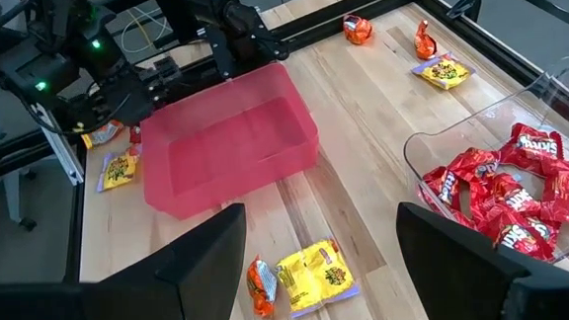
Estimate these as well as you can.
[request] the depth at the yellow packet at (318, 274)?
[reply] Around 38.1 centimeters.
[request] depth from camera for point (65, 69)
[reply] It's roughly 42.5 centimeters from the lens.
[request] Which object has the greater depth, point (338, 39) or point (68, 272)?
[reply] It would be point (338, 39).
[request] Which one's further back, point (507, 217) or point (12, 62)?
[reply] I think point (12, 62).
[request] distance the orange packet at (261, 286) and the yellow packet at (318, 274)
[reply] approx 6.9 centimeters
